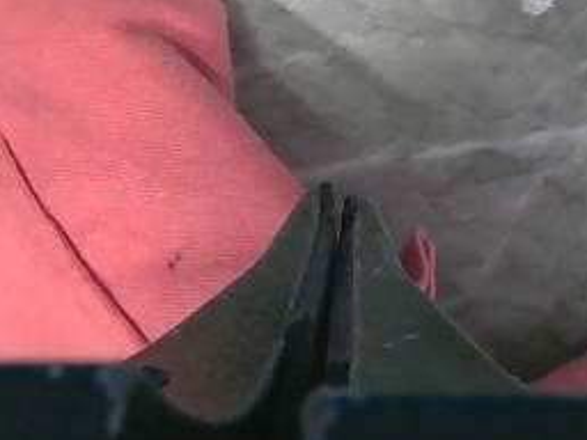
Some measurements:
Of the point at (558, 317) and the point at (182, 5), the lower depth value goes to the point at (182, 5).
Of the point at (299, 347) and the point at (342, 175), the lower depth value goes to the point at (299, 347).
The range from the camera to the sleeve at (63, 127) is 7.2 inches.
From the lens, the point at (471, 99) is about 7.3 inches away.
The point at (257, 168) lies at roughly 7.0 inches from the camera.
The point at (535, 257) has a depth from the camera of 7.9 inches.
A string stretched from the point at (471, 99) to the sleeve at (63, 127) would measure 3.3 inches.
